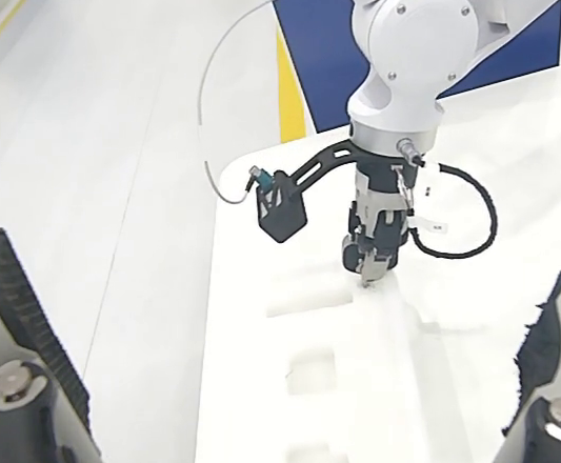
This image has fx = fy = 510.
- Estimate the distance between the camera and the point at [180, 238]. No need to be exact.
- roughly 172 cm
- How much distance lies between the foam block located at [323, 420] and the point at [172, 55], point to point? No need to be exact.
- roughly 257 cm
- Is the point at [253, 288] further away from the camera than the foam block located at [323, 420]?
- yes
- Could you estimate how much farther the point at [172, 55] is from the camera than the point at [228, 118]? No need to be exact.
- roughly 57 cm
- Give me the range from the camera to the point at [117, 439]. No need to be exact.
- roughly 128 cm
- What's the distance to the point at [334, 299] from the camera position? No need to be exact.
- roughly 54 cm
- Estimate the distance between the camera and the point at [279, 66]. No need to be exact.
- roughly 229 cm
